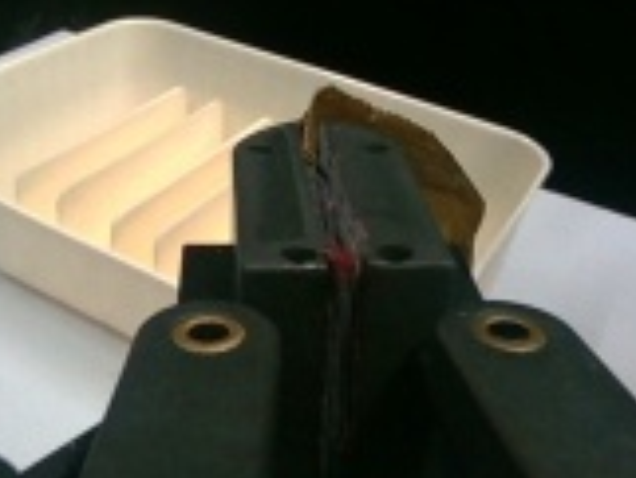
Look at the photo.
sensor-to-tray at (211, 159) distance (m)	0.384
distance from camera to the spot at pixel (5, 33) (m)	1.517
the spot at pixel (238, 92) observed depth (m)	0.439
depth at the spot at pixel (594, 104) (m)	0.975
